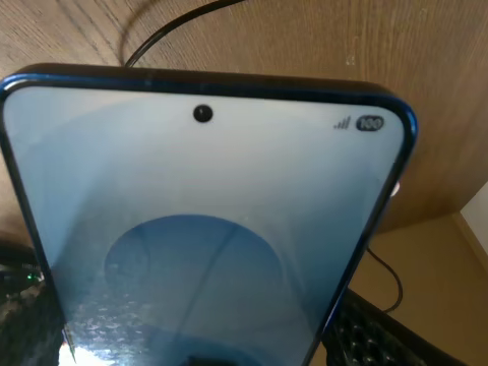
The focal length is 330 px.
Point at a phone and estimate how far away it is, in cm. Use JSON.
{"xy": [204, 181], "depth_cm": 6.2}
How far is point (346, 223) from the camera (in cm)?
6.6
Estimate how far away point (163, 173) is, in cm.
6.1
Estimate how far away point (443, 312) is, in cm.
70.8
